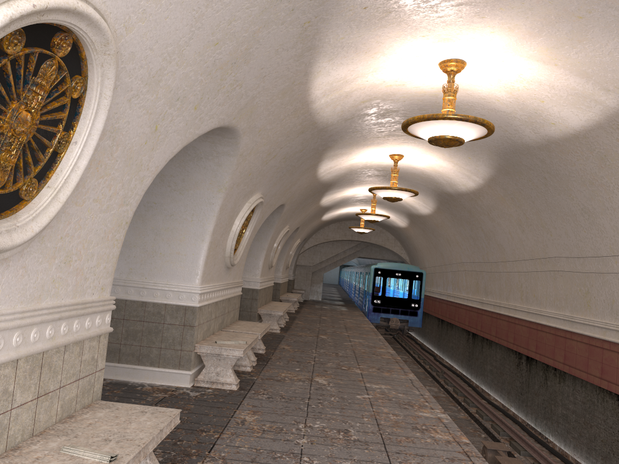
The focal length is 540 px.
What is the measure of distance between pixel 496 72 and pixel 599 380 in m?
4.73

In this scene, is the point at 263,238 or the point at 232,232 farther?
the point at 263,238

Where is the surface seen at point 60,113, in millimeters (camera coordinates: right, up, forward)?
(-1191, 569, 2567)

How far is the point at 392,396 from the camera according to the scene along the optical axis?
7.10 m

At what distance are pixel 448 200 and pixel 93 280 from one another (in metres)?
10.8

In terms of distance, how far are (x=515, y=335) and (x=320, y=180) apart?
5.26 meters

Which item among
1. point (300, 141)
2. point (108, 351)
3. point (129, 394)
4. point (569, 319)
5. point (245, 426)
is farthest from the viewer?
point (569, 319)

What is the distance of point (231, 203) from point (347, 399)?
2.88 m

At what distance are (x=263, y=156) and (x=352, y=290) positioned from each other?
2697cm

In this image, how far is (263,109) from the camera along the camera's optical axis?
17.7 ft

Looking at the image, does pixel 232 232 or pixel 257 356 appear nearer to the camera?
pixel 232 232

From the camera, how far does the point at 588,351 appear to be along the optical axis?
811 cm

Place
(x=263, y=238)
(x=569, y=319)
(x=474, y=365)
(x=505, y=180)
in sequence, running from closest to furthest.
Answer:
(x=569, y=319) < (x=505, y=180) < (x=263, y=238) < (x=474, y=365)

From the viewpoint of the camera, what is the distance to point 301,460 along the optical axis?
4.40m

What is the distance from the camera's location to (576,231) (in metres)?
8.13

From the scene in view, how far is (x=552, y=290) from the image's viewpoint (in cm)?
947

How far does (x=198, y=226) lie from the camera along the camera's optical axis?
6.55m

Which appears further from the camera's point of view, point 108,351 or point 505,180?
point 505,180

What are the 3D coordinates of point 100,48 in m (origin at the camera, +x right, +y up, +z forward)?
(-0.96, 0.85, 2.48)

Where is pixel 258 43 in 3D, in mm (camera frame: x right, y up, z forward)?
(-387, 1430, 4058)

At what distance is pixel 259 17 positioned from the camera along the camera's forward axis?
3720 millimetres

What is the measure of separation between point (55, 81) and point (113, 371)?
4.93 m

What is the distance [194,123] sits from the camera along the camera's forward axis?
424 centimetres
